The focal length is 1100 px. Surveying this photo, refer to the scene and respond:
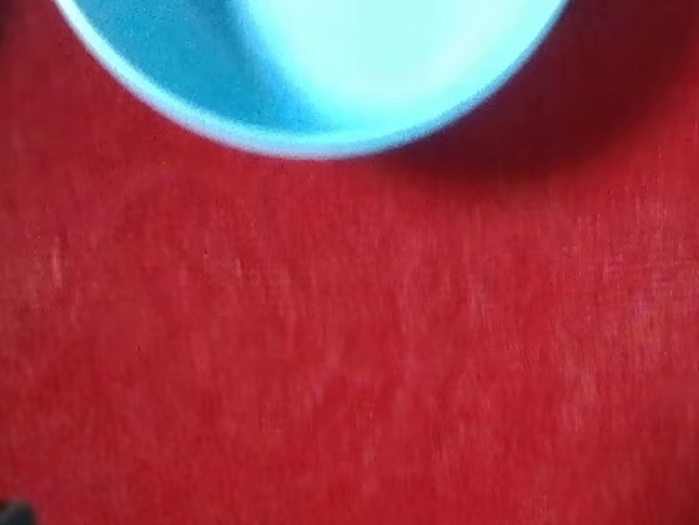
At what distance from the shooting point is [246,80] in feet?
0.89

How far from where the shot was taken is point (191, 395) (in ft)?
0.95

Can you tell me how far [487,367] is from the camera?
0.28 metres

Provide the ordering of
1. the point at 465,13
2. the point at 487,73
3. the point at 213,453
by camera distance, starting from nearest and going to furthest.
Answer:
the point at 487,73 → the point at 465,13 → the point at 213,453

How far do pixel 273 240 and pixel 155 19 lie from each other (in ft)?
0.20

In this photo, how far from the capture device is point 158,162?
0.28 metres

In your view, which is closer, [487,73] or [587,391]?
[487,73]

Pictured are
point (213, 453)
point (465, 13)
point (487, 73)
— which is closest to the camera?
point (487, 73)

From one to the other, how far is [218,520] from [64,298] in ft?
0.23

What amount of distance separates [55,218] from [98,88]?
0.04 metres

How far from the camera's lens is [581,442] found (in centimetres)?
27.8

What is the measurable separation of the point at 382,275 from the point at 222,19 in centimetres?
7.3

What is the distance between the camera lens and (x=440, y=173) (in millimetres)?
275

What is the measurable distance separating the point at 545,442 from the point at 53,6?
0.537 ft

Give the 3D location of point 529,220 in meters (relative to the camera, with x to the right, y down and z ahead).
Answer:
(0.045, -0.011, 0.274)

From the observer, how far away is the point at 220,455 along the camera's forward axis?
0.948 ft

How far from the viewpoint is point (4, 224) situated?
289 millimetres

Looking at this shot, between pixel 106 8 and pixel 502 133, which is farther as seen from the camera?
pixel 502 133

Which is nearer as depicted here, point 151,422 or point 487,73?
point 487,73

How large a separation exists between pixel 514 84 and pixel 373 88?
35 millimetres

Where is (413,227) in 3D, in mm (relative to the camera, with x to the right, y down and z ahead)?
(16, -9, 278)

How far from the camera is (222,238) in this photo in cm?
28.4

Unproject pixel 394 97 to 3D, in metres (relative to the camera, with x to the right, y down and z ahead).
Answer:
(0.011, -0.040, 0.272)
